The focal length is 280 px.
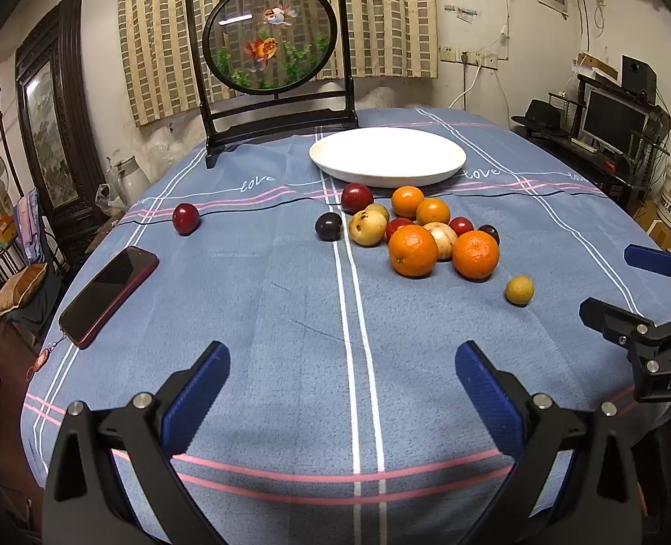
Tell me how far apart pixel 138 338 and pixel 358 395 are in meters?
0.211

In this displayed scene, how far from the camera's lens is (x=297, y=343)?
7.86 inches

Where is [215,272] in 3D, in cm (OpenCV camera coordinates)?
(-12.4, 0.1, 26.9)

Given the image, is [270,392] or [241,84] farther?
[241,84]

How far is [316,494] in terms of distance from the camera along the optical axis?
4.52 inches

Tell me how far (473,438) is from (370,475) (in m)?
0.064

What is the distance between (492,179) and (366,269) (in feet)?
0.935

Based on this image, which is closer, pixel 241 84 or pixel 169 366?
pixel 169 366

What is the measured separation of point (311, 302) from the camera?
0.229 meters

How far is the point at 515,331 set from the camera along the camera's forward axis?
0.183 m

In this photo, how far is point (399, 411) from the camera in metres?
0.152

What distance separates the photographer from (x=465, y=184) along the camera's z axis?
14.21 inches

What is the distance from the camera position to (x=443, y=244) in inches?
9.54

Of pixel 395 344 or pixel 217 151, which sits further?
pixel 217 151

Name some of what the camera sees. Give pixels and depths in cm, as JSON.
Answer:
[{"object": "phone", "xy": [108, 295], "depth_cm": 24.5}, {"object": "framed goldfish screen", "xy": [274, 46], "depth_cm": 44.3}, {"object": "blue tablecloth", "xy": [252, 293], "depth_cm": 24.3}, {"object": "red plum", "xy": [185, 218], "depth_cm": 32.3}]

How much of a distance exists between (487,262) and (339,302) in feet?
0.434

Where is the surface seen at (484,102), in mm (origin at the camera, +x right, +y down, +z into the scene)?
(769, -875, 1072)

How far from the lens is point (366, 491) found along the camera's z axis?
0.371 ft
